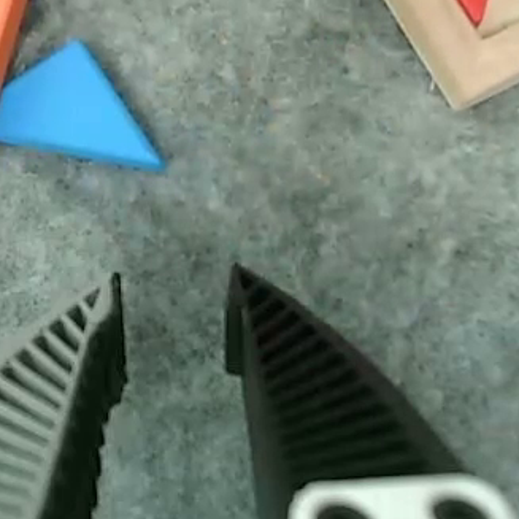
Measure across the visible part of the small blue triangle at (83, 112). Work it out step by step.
True size ≈ 2.1 cm
Edges: (76, 155), (94, 58)
Size in pixels = √((94 − 76)² + (155 − 58)²) = 99 px
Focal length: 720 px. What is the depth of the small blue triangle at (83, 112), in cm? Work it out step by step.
Distance from the camera = focal length × true size / size in pixels = 720 × 2.1 / 99 = 15.3 cm
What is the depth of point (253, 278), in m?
0.128
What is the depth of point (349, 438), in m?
0.088
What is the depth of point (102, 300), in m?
0.120
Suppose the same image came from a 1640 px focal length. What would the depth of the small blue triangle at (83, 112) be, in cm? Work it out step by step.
Distance from the camera = focal length × true size / size in pixels = 1640 × 2.1 / 99 = 34.8 cm
